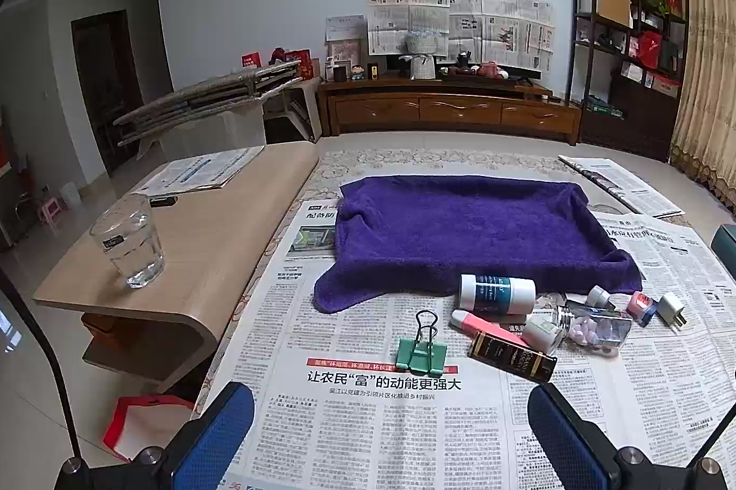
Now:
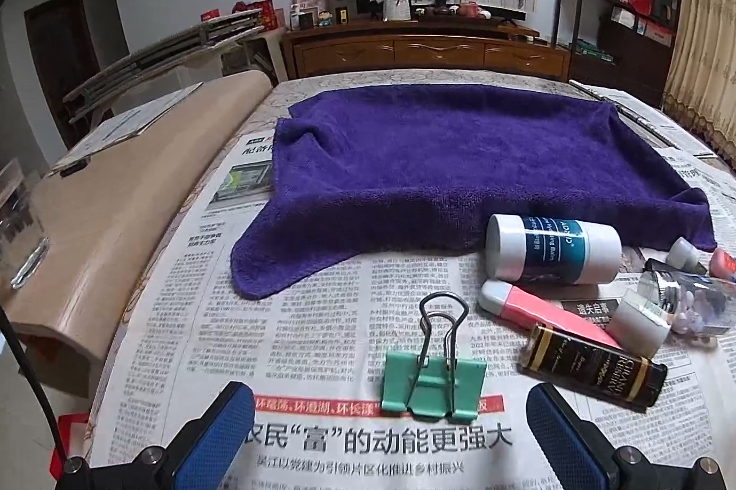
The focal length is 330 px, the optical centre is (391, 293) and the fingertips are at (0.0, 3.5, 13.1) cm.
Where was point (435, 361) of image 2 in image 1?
[422, 343]
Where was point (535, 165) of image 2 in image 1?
[503, 238]
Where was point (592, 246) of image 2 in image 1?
[515, 292]
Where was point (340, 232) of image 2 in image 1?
[377, 281]
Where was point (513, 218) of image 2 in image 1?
[470, 276]
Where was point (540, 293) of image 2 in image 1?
[486, 317]
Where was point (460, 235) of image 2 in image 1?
[444, 285]
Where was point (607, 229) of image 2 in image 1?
[529, 282]
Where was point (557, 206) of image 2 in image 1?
[500, 269]
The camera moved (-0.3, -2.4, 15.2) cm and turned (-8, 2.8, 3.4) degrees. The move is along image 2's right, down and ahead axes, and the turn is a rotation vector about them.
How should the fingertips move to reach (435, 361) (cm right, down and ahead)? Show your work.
Match in image 1: (422, 343)
Lens distortion: small
Corrected for the turn = (422, 343) rotated by (8, -2.8, -3.4) degrees = (407, 295)
Disparity in y = 295 − 361 = -66 px
Pixels from centre = 295 − 293 = 2 px
Depth = (focal length × move down − pixels from centre × move ahead) / disparity = (330 × (-2.4) − 2 × 15.2) / (-66) = (-792 − 30.4) / (-66) = -822.4 / (-66) = 12.5 cm
Right of the camera = (x − centre x) × depth / focal length = (435 − 391) × 12.5 / 330 = 1.7 cm
Down from the camera = (y − centre y) × depth / focal length = (361 − 293) × 12.5 / 330 = 2.6 cm
Offset = (right, down, depth) − fingertips = (1.7, 2.6, 12.5) − (0.0, 3.5, 13.1) = (1.7, -0.9, -0.6) cm
Would the fingertips close on that exact spot? yes
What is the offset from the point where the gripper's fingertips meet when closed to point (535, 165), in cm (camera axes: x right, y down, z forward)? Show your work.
Match in image 1: (503, 238)
Lens distortion: too large to triangulate
Depth by eye ≈ 24.6 cm
Right of the camera ≈ 12.3 cm
Down from the camera ≈ -10.9 cm
Offset = (right, down, depth) − fingertips = (12.3, -10.9, 24.6) − (0.0, 3.5, 13.1) = (12.3, -14.4, 11.5) cm
Would the fingertips close on that exact spot? no
